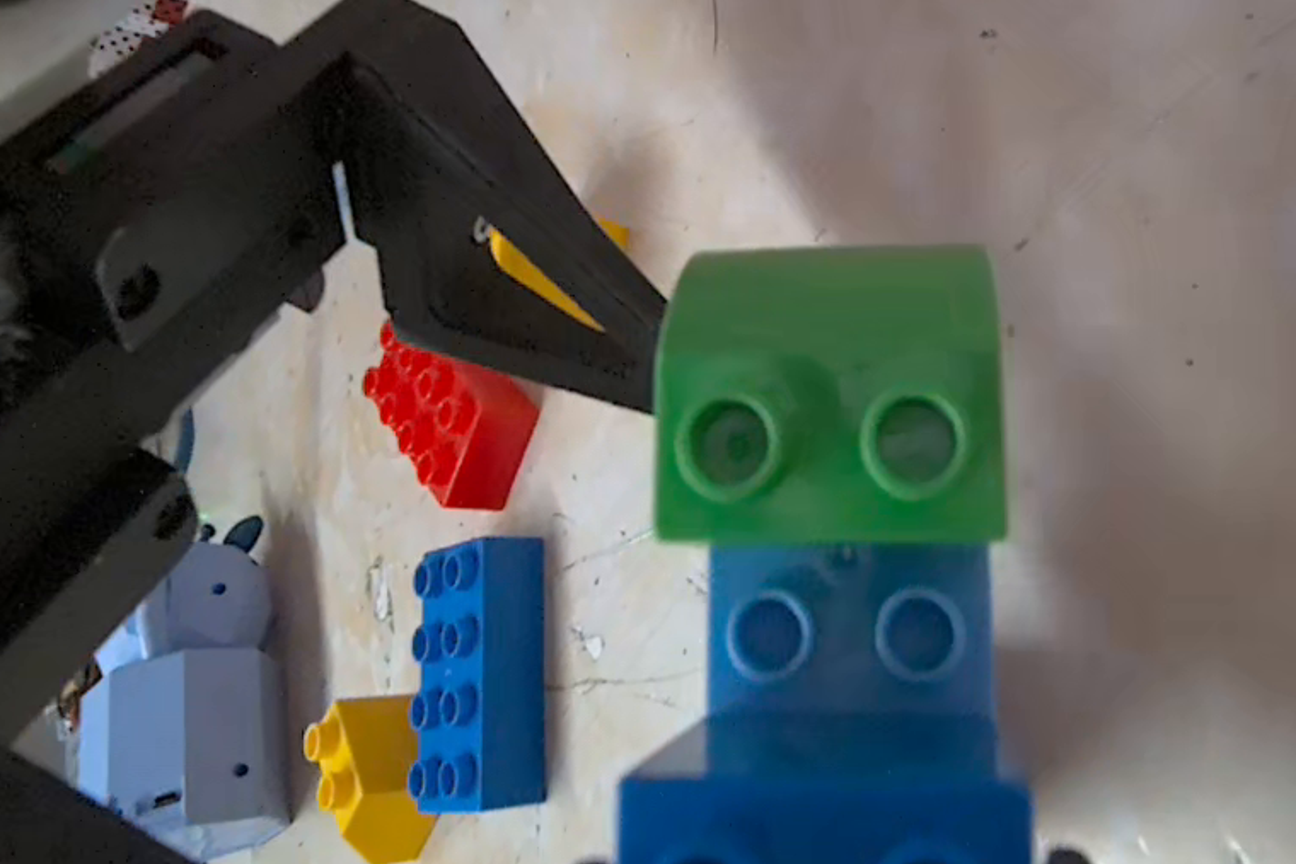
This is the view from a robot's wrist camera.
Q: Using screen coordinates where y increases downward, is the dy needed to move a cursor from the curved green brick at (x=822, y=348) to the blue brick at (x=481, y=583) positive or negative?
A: Positive.
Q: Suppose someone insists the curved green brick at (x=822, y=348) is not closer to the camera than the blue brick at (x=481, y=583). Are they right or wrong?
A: Wrong.
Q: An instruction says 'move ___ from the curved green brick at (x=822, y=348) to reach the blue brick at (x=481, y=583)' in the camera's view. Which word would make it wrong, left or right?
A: Right.
